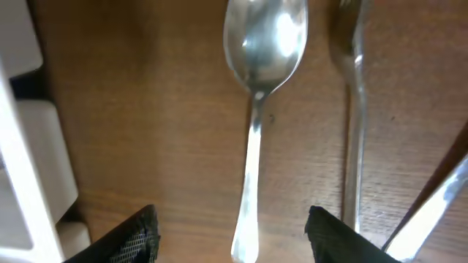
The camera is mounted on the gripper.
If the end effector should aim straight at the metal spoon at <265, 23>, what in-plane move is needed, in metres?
right 0.02m / up 0.07m

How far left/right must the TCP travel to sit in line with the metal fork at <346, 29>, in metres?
right 0.06m

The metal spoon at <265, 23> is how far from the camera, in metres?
0.11m

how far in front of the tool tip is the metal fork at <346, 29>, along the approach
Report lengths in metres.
0.06m

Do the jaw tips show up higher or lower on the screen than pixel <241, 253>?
higher

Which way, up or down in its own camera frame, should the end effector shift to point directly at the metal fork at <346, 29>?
up

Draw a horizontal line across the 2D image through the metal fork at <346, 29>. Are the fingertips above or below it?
below

